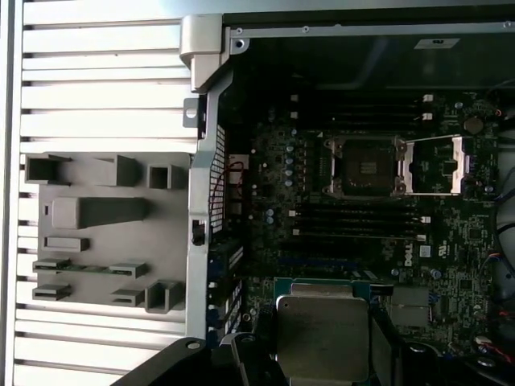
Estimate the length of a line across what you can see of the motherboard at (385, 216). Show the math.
True size ≈ 28.7 cm
Edge pixels: (242, 204), (491, 225)
Apparent size = √((491 - 242)² + (225 - 204)²) = 250 px
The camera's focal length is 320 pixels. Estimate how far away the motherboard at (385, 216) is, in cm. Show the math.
Depth = focal length × true size / apparent size = 320 × 28.7 / 250 = 36.7 cm
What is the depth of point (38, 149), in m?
0.452
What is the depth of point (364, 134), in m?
0.376
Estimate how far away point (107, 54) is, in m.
0.438
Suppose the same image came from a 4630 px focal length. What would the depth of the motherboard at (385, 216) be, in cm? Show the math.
Depth = focal length × true size / apparent size = 4630 × 28.7 / 250 = 531.5 cm
